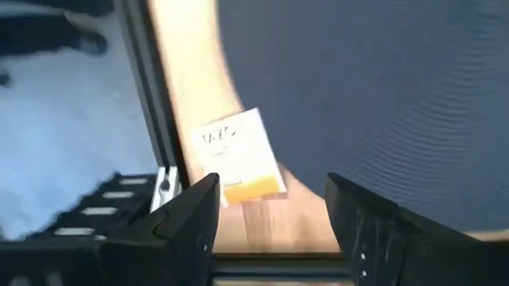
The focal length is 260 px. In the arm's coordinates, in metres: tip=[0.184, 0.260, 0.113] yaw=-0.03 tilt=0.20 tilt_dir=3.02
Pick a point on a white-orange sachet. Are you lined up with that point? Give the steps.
White-orange sachet: at (238, 156)
Going straight down, the gripper lands at: (294, 118)
Error right in the image ≈ -0.049 m
Error up in the image ≈ -0.038 m
Image right, in the arm's axes = (cos(yaw), sin(yaw)) = (cos(-0.03), sin(-0.03)) = (1.000, -0.030)
Image up, in the arm's axes = (-sin(yaw), cos(yaw)) = (0.030, 1.000)
Move = error right × image right + error up × image up = -0.049 × (1.000, -0.030) + (-0.038) × (0.030, 1.000) = (-0.050, -0.037) m
New position = tip + move = (0.184, 0.260) + (-0.050, -0.037) = (0.134, 0.223) m
Length of the move = √((-0.050)² + (-0.037)²) = 0.062 m
Lined up (within 0.02 m)? 0.062 ≥ 0.02, so no
